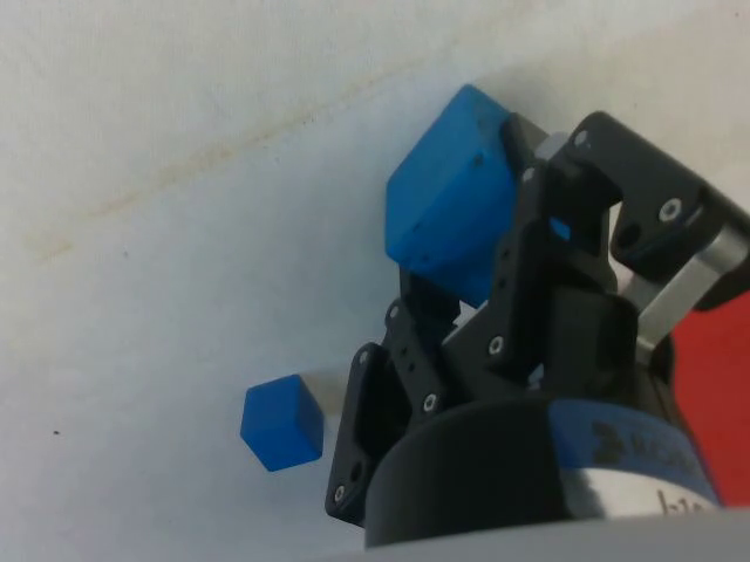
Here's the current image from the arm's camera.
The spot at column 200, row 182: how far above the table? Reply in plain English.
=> Its height is 0 mm.
